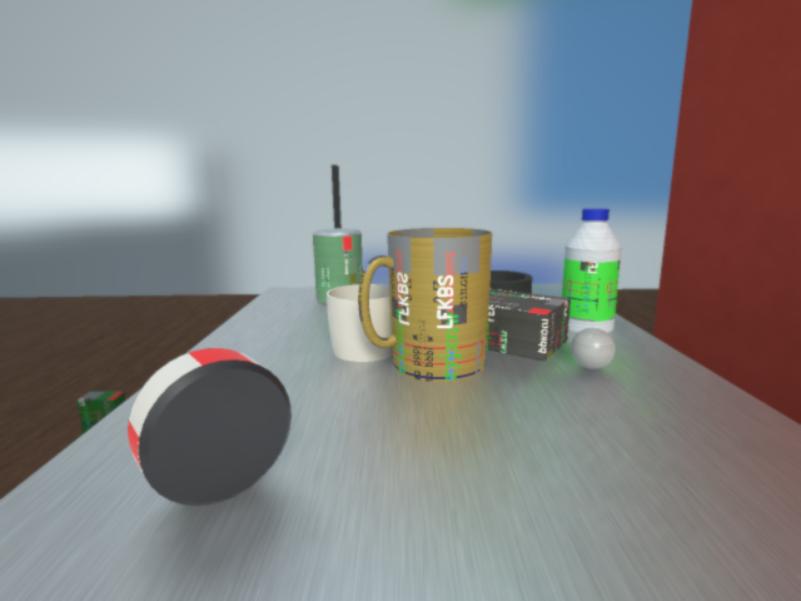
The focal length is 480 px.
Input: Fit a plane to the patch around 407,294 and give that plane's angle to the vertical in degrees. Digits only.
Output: 1
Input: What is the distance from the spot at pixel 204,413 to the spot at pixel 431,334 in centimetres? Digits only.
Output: 22.0
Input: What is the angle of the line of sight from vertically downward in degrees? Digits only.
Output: 76
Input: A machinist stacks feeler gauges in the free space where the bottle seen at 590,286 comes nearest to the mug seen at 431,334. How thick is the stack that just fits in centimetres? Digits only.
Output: 15.1
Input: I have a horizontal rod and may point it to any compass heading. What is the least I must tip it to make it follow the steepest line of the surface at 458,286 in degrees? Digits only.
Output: 89
